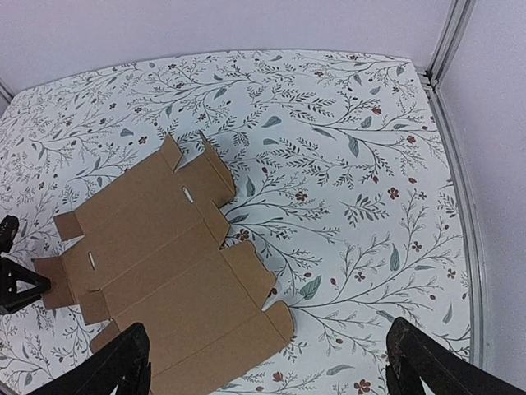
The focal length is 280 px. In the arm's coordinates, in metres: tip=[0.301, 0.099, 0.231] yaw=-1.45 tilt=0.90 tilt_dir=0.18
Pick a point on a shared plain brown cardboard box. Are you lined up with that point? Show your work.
Shared plain brown cardboard box: pixel (149, 263)
Spot straight below the gripper: (284, 331)
Error right in the picture ≈ -0.172 m
Error up in the picture ≈ 0.083 m
Picture right, in the arm's axes = (cos(yaw), sin(yaw)) = (cos(-1.45), sin(-1.45)) = (0.121, -0.993)
Picture up, in the arm's axes = (-sin(yaw), cos(yaw)) = (0.993, 0.121)
Move = error right × picture right + error up × picture up = -0.172 × (0.121, -0.993) + 0.083 × (0.993, 0.121) = (0.062, 0.181) m
New position = tip + move = (0.301, 0.099) + (0.062, 0.181) = (0.363, 0.280) m
Distance to move = √(0.062² + 0.181²) = 0.191 m
Lined up (within 0.02 m)? 0.191 ≥ 0.02, so no
